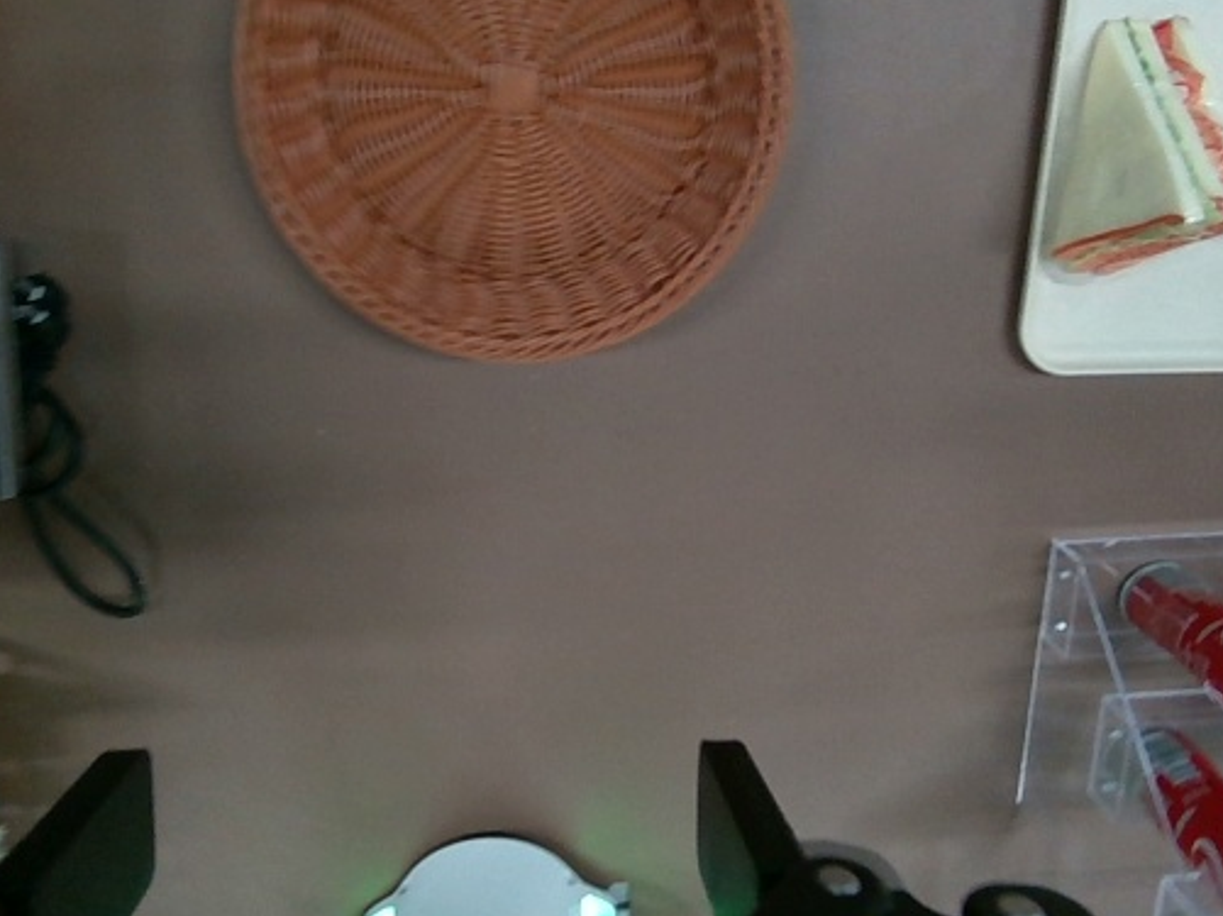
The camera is 23 in above the table.
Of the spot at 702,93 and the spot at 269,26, the spot at 269,26 is higher.
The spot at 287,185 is 2 in above the table.
